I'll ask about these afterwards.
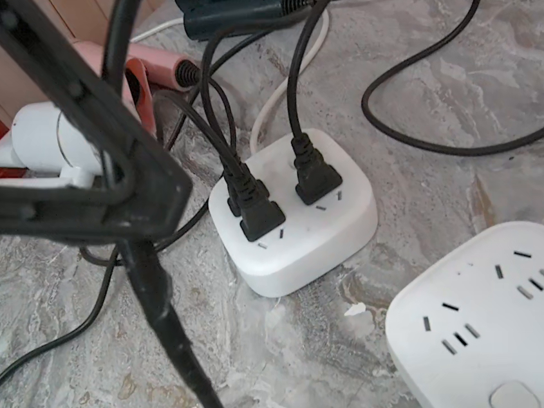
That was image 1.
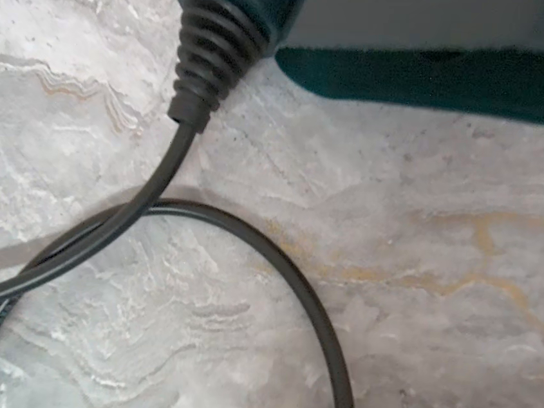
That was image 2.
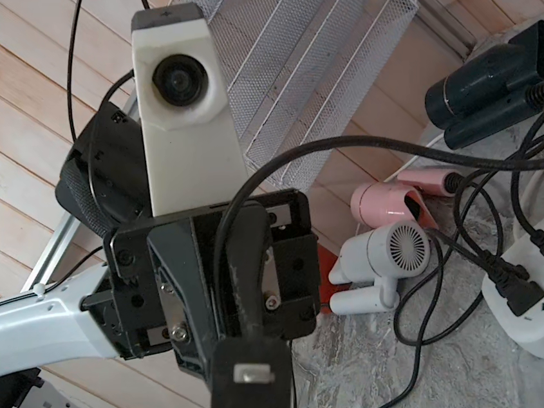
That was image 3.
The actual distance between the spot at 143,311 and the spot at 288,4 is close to 59 centimeters.
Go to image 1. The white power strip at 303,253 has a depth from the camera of 25 centimeters.
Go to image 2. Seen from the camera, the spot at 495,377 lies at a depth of 10 centimeters.
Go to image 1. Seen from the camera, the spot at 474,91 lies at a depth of 32 centimeters.
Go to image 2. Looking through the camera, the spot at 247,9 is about 11 centimeters away.
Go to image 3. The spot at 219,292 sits 16 centimeters from the camera.
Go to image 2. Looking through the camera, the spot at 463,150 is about 12 centimeters away.
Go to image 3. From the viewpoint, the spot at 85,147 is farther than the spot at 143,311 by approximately 7 centimeters.
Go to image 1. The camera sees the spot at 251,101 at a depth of 41 centimeters.
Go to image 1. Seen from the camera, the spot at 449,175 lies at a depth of 29 centimeters.
